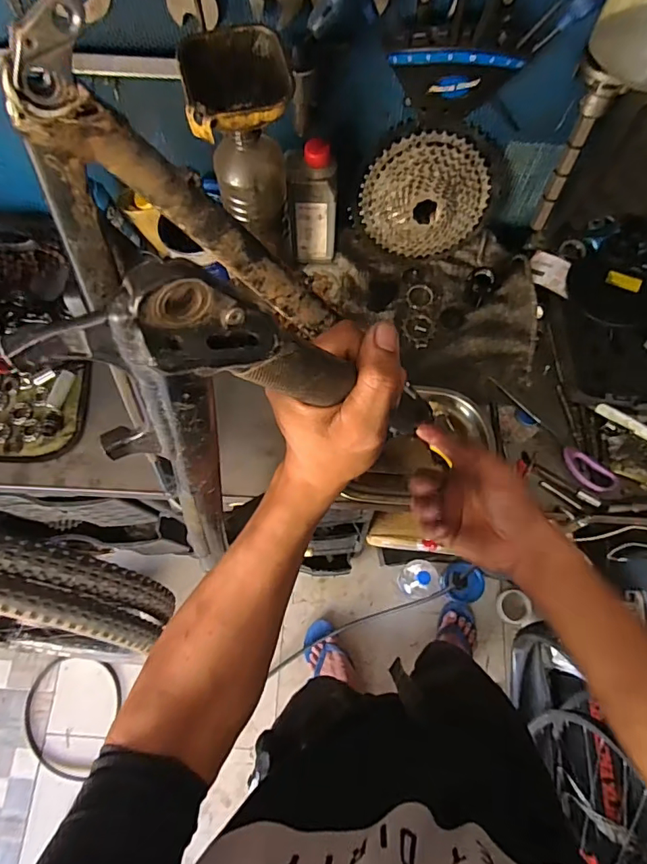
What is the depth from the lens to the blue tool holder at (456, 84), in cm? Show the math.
Opposite edges: (388, 62), (525, 62)
Physical size across the view: about 14.3 cm
Apparent size = 525 - 388 = 137 px
Focal length: about 490 px
Depth = focal length * physical size / apparent size = 490 * 14.3 / 137 = 51.1 cm
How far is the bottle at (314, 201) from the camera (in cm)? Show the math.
Opposite edges: (310, 138), (316, 265)
Physical size across the view: about 16.9 cm
Apparent size = sqrt((316 - 310)^2 + (265 - 138)^2) = 127 px
Depth = focal length * physical size / apparent size = 490 * 16.9 / 127 = 65.2 cm
